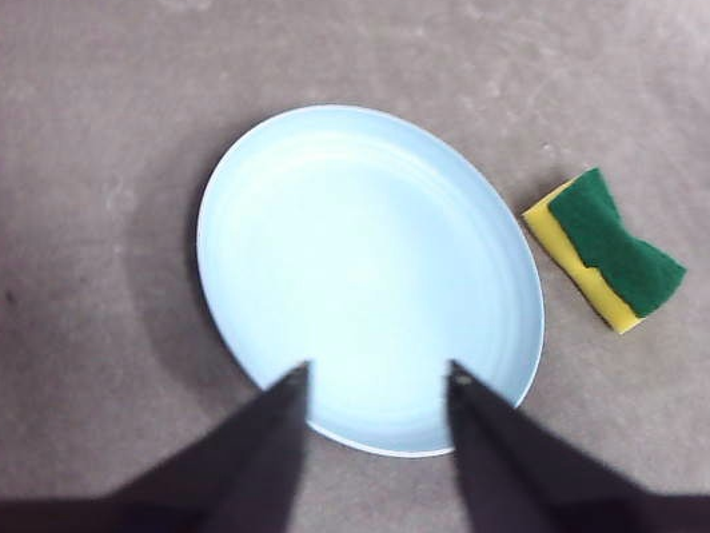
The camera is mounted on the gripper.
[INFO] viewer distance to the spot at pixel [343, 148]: 36.0 cm
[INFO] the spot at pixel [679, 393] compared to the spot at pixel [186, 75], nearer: the spot at pixel [186, 75]
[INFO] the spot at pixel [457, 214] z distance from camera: 37.5 cm
